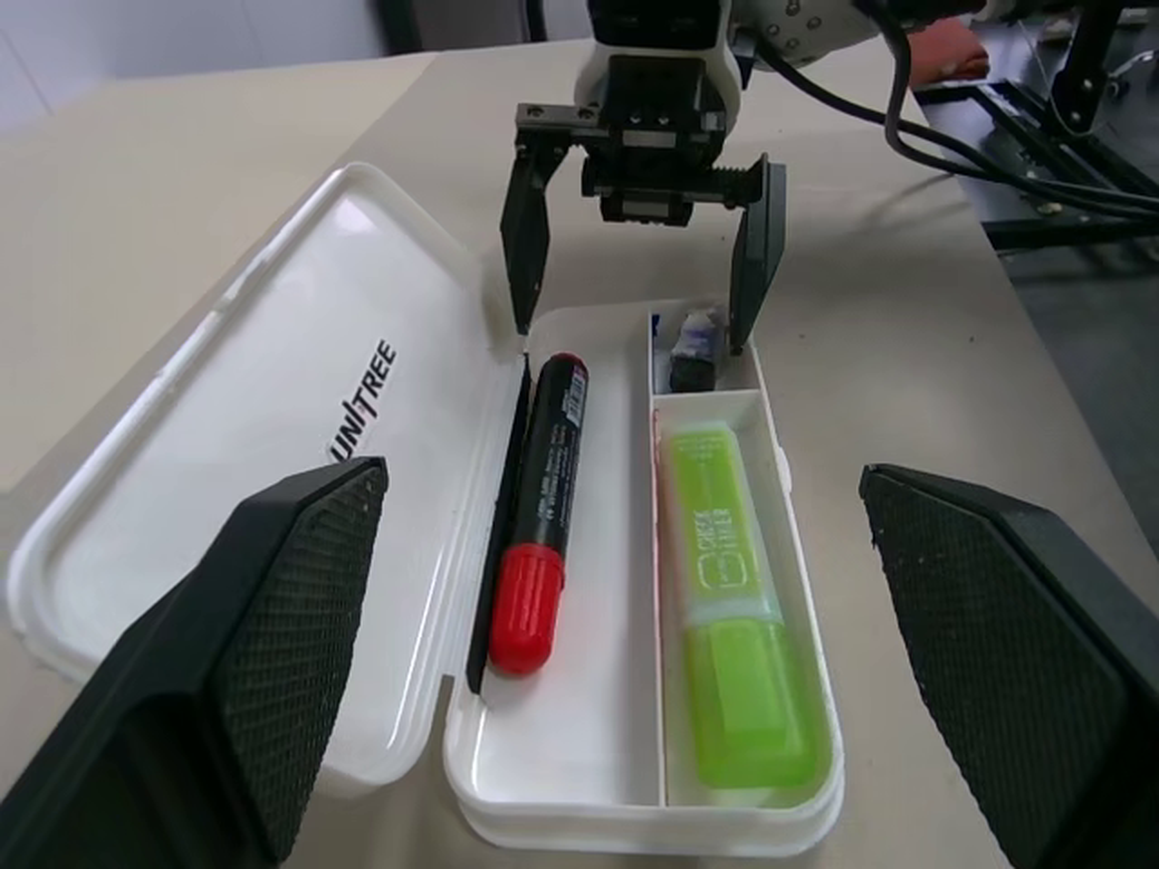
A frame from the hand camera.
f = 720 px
(1) If you covered the half of the photo that does show the lime-green marker near (754, 741), which half would stay visible, right or left?
Solution: left
(2) If the photo were rotated 180 degrees, would the red marker near (529, 592) be to the left or right of the lime-green marker near (754, 741)?
Solution: right
(3) Suppose the image is a map with north at the top. Is the lime-green marker near (754, 741) north of the red marker near (529, 592)?
Solution: no
